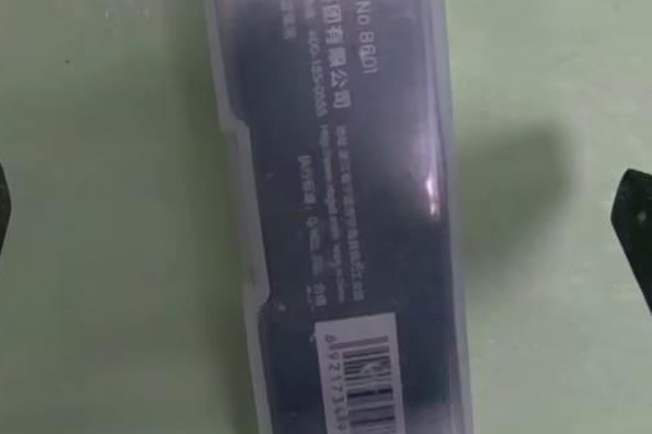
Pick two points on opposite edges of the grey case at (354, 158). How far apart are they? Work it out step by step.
Real size ≈ 3.4 cm
Endpoints: (237, 169), (452, 150)
Size in the image = √((452 - 237)² + (169 - 150)²) = 216 px
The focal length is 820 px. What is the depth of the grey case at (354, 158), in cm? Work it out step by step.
Distance = focal length · real size / size in the image = 820 · 3.4 / 216 = 12.9 cm
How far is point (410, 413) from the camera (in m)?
0.135
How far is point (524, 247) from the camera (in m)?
0.144
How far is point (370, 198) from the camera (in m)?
0.128
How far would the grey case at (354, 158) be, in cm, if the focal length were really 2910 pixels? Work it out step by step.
Distance = focal length · real size / size in the image = 2910 · 3.4 / 216 = 45.8 cm
